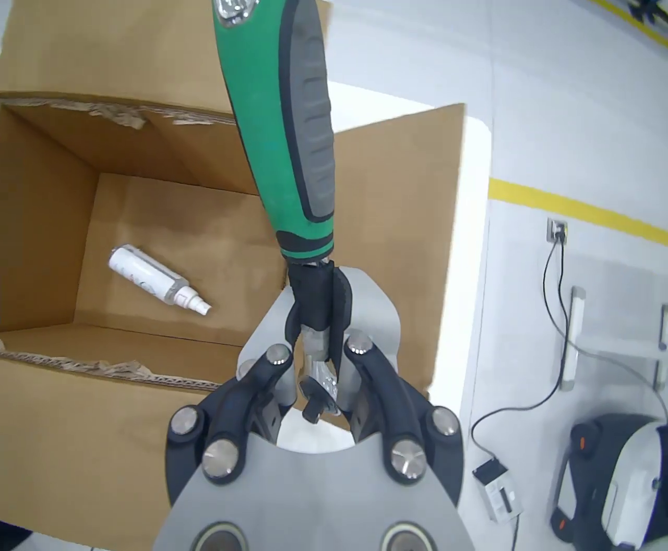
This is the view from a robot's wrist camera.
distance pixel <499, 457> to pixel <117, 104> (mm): 1476
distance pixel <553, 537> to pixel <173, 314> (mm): 1801
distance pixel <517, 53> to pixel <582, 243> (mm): 1052
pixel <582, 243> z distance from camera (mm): 1137
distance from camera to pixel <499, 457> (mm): 992
